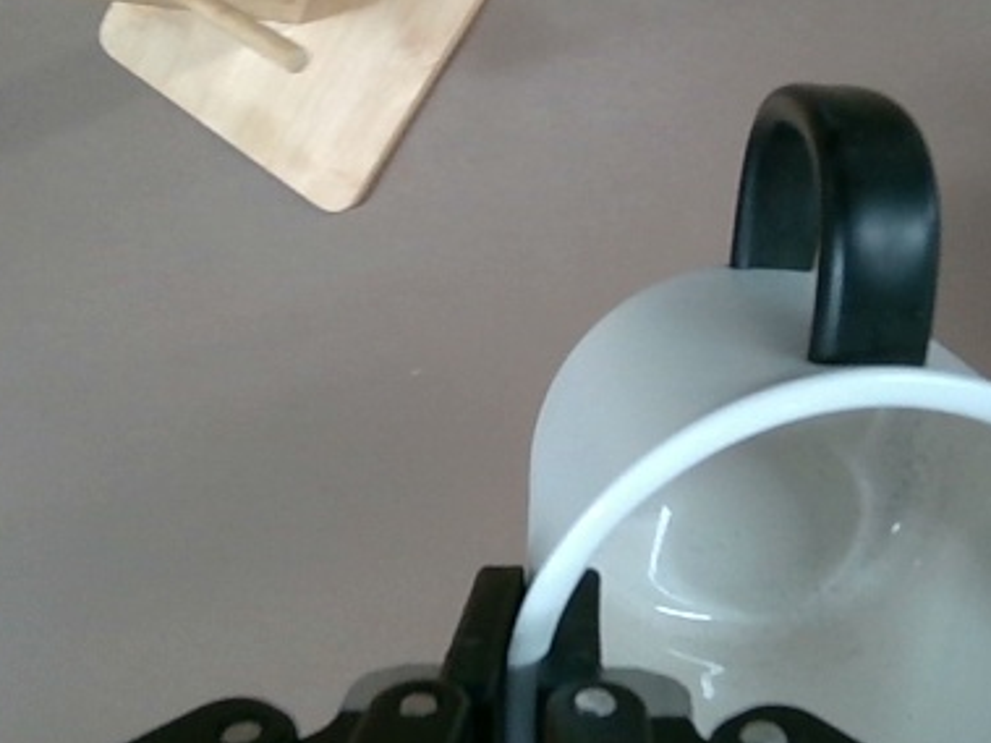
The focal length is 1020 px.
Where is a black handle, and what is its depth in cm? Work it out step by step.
Location: (835, 181)
Edge pixels: (827, 363), (845, 86)
Apparent size = √((845 - 827)² + (363 - 86)²) = 278 px
Real size ≈ 4.1 cm
Distance = focal length · real size / apparent size = 1020 · 4.1 / 278 = 15.0 cm
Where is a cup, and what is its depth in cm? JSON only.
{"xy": [830, 521], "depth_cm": 21.3}
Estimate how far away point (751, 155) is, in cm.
17.9
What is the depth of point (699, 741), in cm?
11.7
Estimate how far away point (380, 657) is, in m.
0.566
